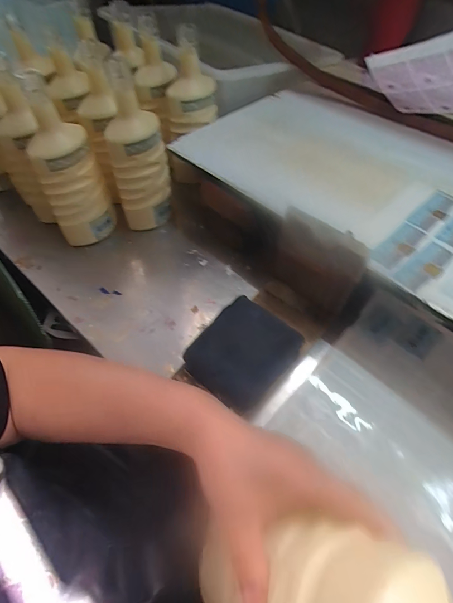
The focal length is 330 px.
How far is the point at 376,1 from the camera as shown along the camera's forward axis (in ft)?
2.41

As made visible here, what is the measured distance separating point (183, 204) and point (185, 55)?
0.741ft

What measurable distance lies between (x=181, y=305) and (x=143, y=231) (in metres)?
0.18

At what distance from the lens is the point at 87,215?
0.54 meters

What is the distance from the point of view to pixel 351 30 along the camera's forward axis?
840 millimetres

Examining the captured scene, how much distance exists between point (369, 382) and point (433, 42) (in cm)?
71.3

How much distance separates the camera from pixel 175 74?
0.56m

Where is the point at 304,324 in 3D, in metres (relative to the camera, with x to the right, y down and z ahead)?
(0.115, 0.034, 0.488)

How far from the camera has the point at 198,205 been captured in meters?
0.59

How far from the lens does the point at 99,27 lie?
62.3 cm

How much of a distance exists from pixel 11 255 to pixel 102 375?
1.266 ft

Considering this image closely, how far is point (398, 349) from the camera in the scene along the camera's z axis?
0.47 m

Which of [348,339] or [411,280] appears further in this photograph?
[348,339]

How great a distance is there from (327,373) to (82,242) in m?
0.45

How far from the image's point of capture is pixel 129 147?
18.71 inches

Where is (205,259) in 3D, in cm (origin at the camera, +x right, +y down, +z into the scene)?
(-3.8, -7.3, 57.8)

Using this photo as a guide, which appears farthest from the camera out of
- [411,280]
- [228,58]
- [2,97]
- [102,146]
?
[228,58]

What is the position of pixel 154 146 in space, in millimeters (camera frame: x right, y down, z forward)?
(-111, -237, 505)

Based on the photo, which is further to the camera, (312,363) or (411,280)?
(312,363)

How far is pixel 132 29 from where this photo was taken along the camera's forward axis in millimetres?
519

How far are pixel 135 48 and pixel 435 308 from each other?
0.61 metres

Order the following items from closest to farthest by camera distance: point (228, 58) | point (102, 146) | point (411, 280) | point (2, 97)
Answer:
1. point (411, 280)
2. point (2, 97)
3. point (102, 146)
4. point (228, 58)

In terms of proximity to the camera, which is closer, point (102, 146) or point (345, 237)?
point (345, 237)
